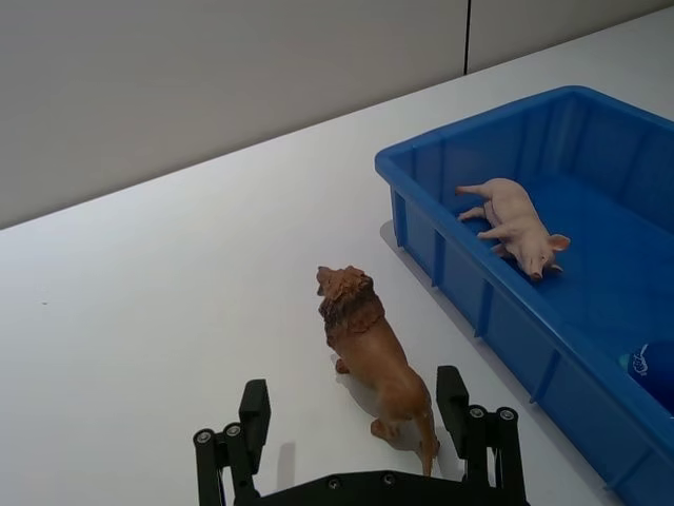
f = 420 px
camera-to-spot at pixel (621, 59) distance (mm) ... 495
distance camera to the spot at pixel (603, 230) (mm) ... 287
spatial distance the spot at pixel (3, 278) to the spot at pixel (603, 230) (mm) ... 444
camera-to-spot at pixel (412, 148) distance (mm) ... 270
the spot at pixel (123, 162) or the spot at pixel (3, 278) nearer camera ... spot at pixel (3, 278)
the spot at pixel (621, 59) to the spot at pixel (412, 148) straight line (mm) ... 403
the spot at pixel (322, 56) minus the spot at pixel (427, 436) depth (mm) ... 266
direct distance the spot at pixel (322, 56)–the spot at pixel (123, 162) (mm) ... 233
